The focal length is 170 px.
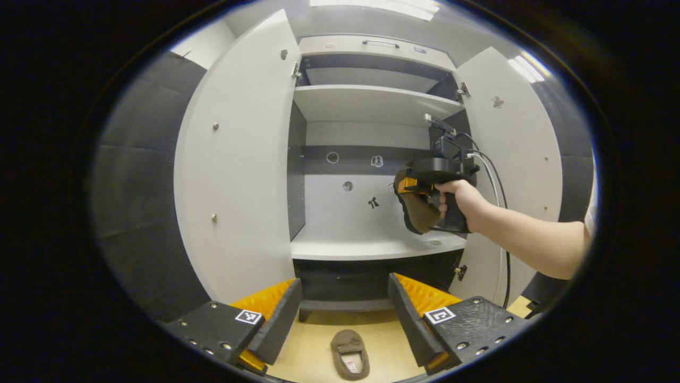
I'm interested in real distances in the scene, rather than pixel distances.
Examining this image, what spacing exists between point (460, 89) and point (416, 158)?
0.345m

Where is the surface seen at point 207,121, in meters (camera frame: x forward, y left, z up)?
(0.102, 0.118, 0.072)

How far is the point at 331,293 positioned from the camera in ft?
1.422

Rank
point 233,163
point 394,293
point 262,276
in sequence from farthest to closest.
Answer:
1. point 262,276
2. point 233,163
3. point 394,293

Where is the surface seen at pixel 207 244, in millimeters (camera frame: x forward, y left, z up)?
(111, 119, -52)

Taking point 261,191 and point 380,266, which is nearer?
point 261,191

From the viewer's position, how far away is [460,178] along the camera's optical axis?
229 millimetres

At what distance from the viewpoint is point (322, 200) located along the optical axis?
61.8 centimetres

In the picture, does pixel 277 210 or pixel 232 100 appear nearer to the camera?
pixel 232 100

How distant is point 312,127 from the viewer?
1.943 feet

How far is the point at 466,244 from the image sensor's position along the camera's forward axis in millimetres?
352

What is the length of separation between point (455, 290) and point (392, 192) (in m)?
0.450

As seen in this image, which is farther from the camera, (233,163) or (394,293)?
(233,163)

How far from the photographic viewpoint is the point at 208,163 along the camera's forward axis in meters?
0.117

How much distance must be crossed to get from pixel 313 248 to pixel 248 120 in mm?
342

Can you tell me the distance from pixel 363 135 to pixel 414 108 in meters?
0.225

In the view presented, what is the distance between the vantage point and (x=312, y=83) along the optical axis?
506 millimetres

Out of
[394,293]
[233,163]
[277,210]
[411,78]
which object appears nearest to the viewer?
[394,293]

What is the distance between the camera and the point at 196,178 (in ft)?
0.335

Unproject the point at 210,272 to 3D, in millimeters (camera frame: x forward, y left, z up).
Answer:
(104, 119, -82)

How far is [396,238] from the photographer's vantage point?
46.7cm

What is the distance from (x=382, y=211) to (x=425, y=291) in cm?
52.6

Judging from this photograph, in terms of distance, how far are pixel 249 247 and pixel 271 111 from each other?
0.799 feet
